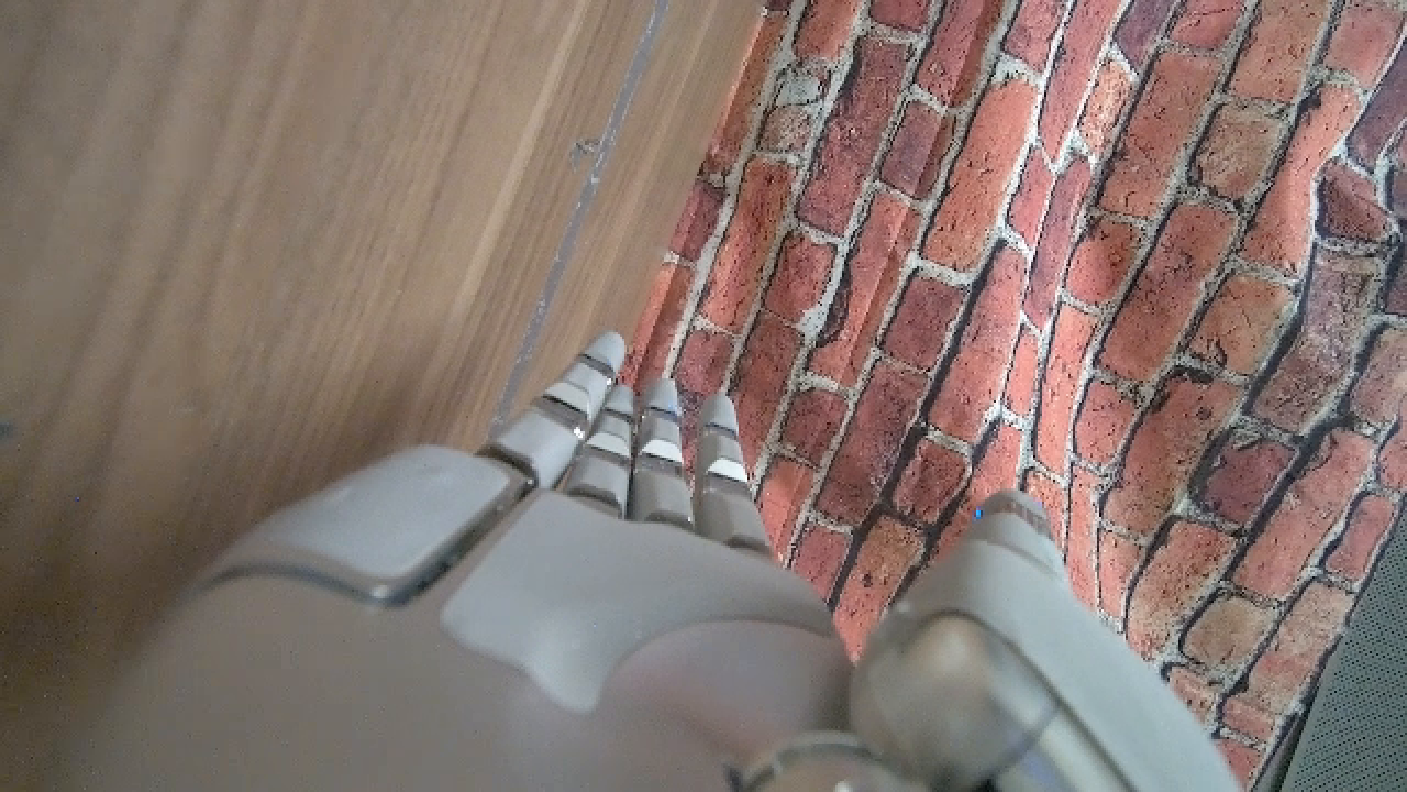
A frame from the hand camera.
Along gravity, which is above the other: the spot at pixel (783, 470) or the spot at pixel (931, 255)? The spot at pixel (931, 255).
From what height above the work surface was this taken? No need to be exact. Approx. 12 cm.
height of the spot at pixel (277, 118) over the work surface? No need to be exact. Approx. 0 cm.
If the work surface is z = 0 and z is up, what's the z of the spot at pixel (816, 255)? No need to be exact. Approx. 15 cm.
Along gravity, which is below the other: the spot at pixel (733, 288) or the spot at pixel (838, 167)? The spot at pixel (733, 288).
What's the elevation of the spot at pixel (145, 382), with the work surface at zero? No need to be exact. Approx. 0 cm.
